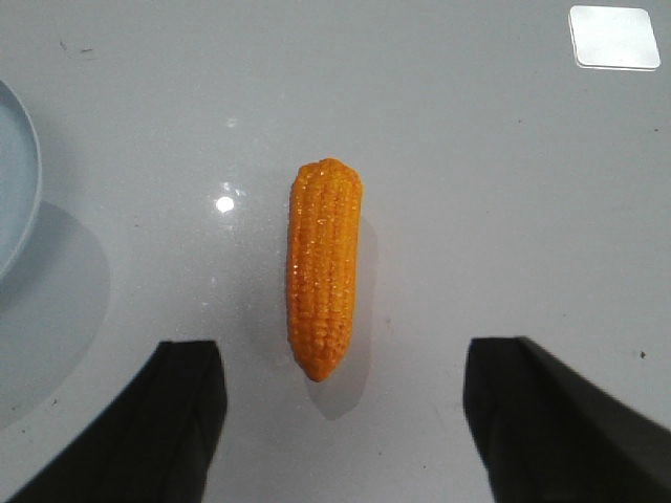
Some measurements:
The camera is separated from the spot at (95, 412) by 11.7 inches.
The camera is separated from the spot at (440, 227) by 13.7 inches.
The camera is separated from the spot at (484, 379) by 3.9 inches.
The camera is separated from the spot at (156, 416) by 3.4 inches.
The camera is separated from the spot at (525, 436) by 3.3 inches.
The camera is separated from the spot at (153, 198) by 14.2 inches.
